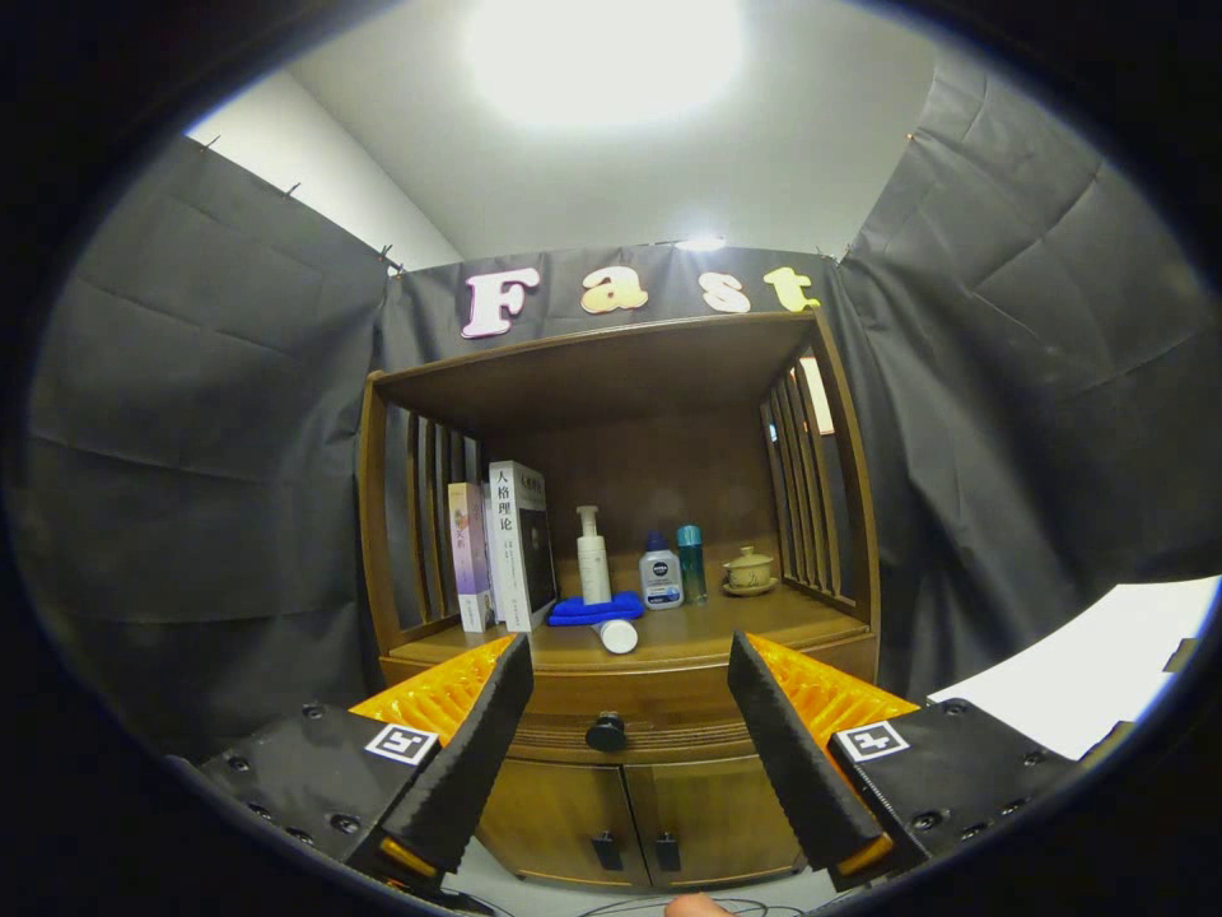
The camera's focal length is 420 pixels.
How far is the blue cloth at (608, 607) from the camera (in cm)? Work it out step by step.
Actual size ~ 13.0 cm
Endpoints: (549, 614), (642, 604)
Apparent size = sqrt((642 - 549)**2 + (614 - 604)**2) = 94 px
Depth = focal length * actual size / apparent size = 420 * 13.0 / 94 = 58.1 cm
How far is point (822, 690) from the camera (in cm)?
9.6
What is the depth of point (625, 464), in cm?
74.0
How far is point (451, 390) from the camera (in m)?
0.505
